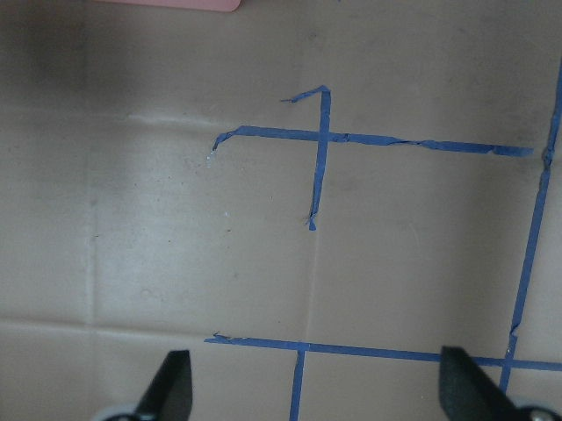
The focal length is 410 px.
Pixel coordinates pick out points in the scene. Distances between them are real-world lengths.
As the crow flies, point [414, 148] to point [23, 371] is 52 centimeters.
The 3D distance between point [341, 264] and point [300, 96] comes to 19 centimeters.
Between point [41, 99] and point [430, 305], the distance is 48 centimeters.
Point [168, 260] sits 46 centimeters from the camera.
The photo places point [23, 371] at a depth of 49 centimeters.
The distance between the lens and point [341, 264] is 45 centimeters.
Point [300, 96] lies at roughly 42 centimeters from the camera.
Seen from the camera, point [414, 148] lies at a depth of 43 centimeters.
